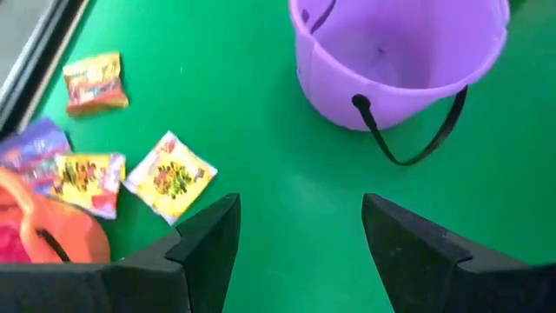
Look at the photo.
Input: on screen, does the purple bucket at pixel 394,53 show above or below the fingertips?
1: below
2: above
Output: 2: above
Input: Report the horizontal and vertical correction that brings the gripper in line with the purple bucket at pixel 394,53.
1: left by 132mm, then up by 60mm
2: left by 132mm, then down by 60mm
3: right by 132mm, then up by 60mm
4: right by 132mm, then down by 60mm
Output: 3: right by 132mm, then up by 60mm
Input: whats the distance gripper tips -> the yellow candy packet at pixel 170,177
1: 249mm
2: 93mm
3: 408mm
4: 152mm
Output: 1: 249mm
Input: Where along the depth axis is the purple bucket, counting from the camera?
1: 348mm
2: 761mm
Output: 1: 348mm
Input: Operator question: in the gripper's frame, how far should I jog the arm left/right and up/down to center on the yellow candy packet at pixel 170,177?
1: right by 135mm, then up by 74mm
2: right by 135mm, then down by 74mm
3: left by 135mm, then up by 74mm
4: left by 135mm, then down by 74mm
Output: 4: left by 135mm, then down by 74mm
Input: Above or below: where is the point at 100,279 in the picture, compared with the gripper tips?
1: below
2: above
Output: 1: below
